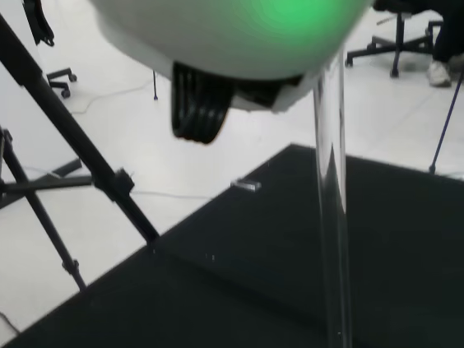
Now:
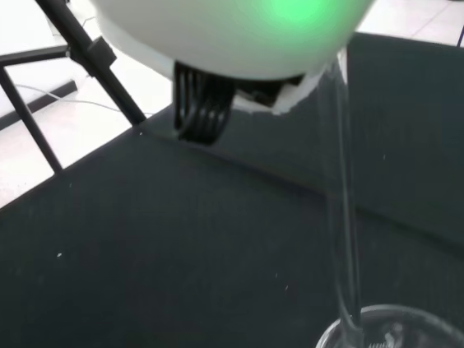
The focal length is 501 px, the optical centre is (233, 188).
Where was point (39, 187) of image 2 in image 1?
[63, 307]
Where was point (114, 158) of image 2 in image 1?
[131, 277]
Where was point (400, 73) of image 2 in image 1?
[382, 199]
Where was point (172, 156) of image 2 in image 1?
[182, 277]
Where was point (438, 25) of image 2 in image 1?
[424, 112]
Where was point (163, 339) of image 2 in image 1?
out of view
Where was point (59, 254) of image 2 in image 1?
out of view
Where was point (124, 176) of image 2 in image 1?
[140, 297]
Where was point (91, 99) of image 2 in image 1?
hidden
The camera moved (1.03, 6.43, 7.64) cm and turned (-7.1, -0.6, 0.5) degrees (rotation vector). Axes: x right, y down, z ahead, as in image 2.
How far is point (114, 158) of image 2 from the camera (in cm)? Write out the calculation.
Match in image 1: (131, 277)
Lens distortion: small
Corrected for the turn = (131, 277) rotated by (7.1, 0.6, -0.5) degrees = (138, 215)
Parallax in y = 215 − 158 = 57 px
Pixels from centre = 215 − 188 = 27 px
Depth = (focal length × move down − pixels from centre × move ahead) ÷ parallax = (501 × 6.43 − 27 × 7.64) ÷ 57 = (3221.43 − 206.28) ÷ 57 = 3015.15 ÷ 57 = 52.9 cm
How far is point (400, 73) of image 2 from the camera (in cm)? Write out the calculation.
Match in image 1: (382, 199)
Lens distortion: small
Corrected for the turn = (382, 199) rotated by (7.1, 0.6, -0.5) degrees = (388, 135)
Parallax in y = 135 − 73 = 62 px
Pixels from centre = 135 − 188 = -53 px
Depth = (focal length × move down − pixels from centre × move ahead) ÷ parallax = (501 × 6.43 − (-53) × 7.64) ÷ 62 = (3221.43 − (-404.92)) ÷ 62 = 3626.35 ÷ 62 = 58.5 cm
